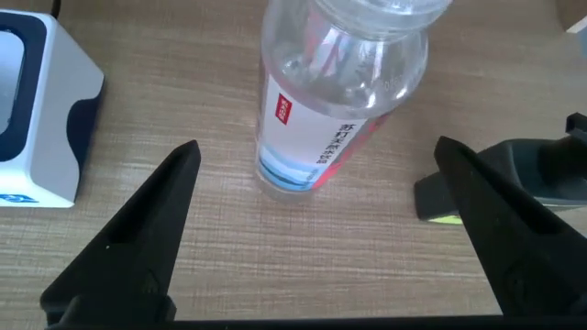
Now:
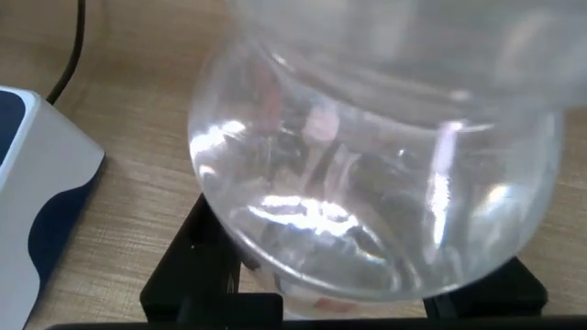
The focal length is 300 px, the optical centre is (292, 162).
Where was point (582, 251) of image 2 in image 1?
[474, 118]
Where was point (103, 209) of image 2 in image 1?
[111, 119]
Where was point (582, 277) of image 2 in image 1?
[473, 135]
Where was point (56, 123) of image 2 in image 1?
[68, 42]
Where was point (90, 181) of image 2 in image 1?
[98, 96]
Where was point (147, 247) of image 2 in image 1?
[152, 142]
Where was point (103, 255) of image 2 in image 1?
[119, 151]
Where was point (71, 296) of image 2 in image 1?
[103, 180]
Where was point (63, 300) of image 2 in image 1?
[97, 183]
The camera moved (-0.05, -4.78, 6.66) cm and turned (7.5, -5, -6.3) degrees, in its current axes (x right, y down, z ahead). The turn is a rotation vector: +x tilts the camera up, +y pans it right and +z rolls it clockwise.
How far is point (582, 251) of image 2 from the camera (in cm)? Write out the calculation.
Same point in image 1: (474, 118)
Lens distortion: small
Without the rotation = (474, 118) rotated by (-7.5, 5, 6.3) degrees = (512, 179)
Parallax in y = 179 - 251 = -72 px
Pixels from centre = 179 - 162 = 17 px
Depth = (focal length × move down - pixels from centre × move ahead) / parallax = (300 × (-4.78) - 17 × 6.66) / (-72) = (-1434 - 113.22) / (-72) = -1547.22 / (-72) = 21.5 cm
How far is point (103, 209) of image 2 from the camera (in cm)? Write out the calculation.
Same point in image 1: (111, 119)
Lens distortion: small
Without the rotation = (111, 119) rotated by (-7.5, 5, 6.3) degrees = (150, 143)
Parallax in y = 143 - 209 = -66 px
Pixels from centre = 143 - 162 = -19 px
Depth = (focal length × move down - pixels from centre × move ahead) / parallax = (300 × (-4.78) - (-19) × 6.66) / (-66) = (-1434 - (-126.54)) / (-66) = -1307.46 / (-66) = 19.8 cm
